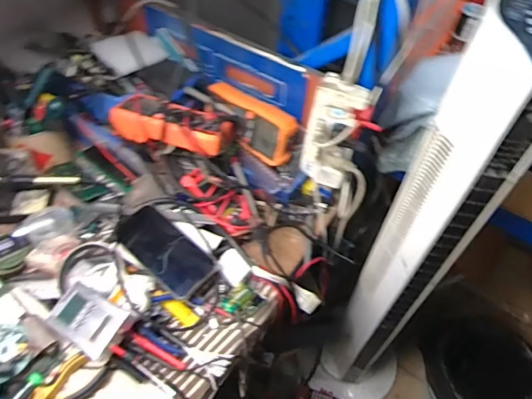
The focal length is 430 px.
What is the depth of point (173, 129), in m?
0.674
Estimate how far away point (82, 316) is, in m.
0.554
